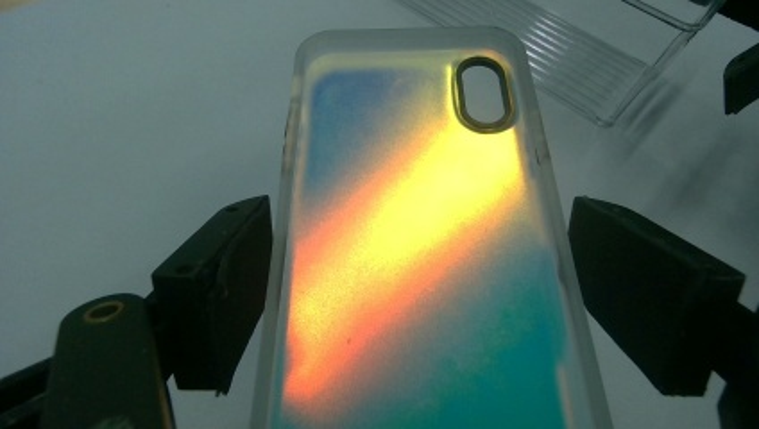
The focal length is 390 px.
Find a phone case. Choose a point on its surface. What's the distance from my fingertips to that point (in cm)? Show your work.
Where the fingertips would meet: at (414, 221), depth ≈ 11.2 cm
Phone case: at (425, 326), depth ≈ 7.9 cm
Ahead = object depth - fingertip depth = 7.9 - 11.2 = -3.3 cm
Right of the fingertips ≈ -0.1 cm
Down from the fingertips ≈ 2.1 cm
Total distance = √(ahead² + right² + down²) = √((-3.3)² + (-0.1)² + 2.1²) = 3.9 cm
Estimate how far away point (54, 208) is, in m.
0.185
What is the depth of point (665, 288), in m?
0.072
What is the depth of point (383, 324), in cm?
8.0
